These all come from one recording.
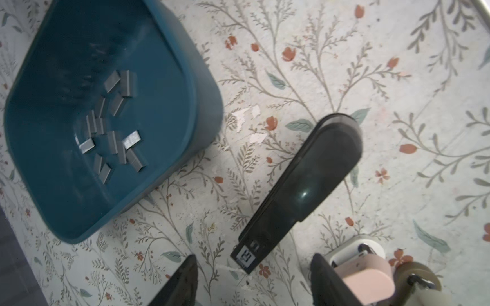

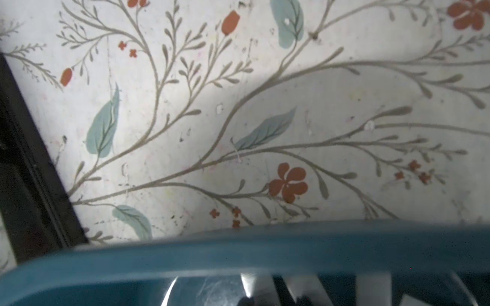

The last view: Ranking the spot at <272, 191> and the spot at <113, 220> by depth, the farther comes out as the spot at <113, 220>.
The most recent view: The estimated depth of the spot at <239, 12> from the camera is 11.2 cm.
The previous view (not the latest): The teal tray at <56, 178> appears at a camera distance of 24.3 cm.
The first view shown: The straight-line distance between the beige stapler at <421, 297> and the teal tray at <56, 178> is 37.7 cm.
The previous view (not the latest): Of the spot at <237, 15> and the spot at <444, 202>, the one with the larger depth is the spot at <237, 15>.
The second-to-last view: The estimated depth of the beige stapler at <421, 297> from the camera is 12.2 cm.
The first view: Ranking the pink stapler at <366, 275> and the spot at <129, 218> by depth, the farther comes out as the spot at <129, 218>.
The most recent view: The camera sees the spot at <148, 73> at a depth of 12.4 cm.
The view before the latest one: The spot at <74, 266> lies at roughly 33.5 cm from the camera.
